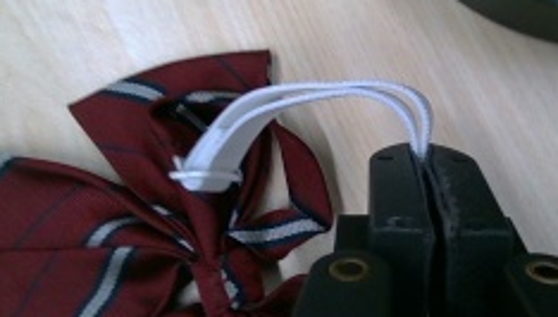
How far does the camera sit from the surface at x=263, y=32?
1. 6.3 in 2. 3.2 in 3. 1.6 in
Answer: 1. 6.3 in
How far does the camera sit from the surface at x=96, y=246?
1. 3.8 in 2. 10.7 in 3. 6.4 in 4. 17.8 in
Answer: 3. 6.4 in
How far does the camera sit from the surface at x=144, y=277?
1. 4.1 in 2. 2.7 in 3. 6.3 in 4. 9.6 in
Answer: 3. 6.3 in
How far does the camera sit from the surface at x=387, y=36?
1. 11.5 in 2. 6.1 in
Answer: 2. 6.1 in
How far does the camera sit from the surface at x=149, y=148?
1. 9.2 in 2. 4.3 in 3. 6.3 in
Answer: 3. 6.3 in
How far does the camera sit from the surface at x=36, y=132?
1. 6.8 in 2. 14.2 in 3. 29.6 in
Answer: 1. 6.8 in
